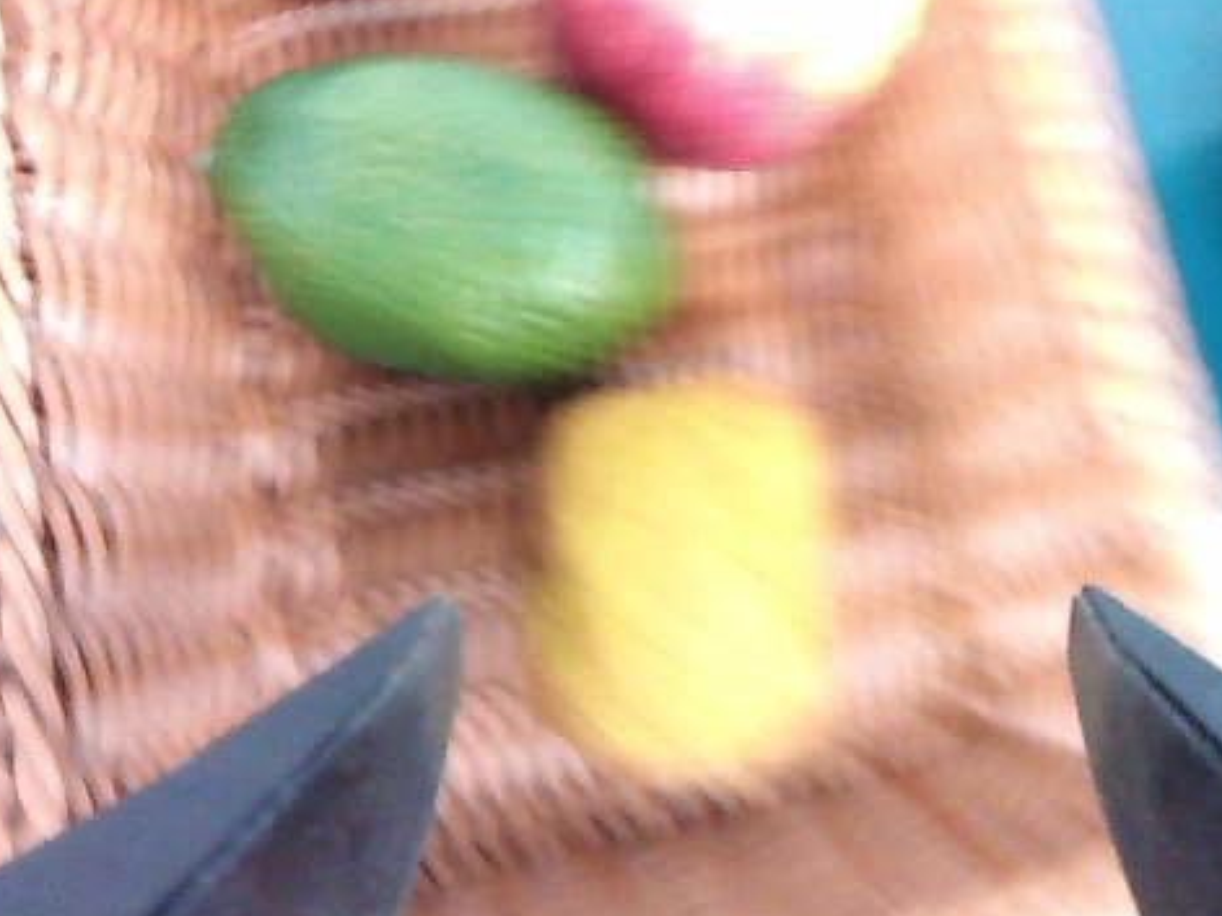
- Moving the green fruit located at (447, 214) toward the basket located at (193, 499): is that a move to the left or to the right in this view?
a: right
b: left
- b
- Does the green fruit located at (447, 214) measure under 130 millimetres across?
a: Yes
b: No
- a
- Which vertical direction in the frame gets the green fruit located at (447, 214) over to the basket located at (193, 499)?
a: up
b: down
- b
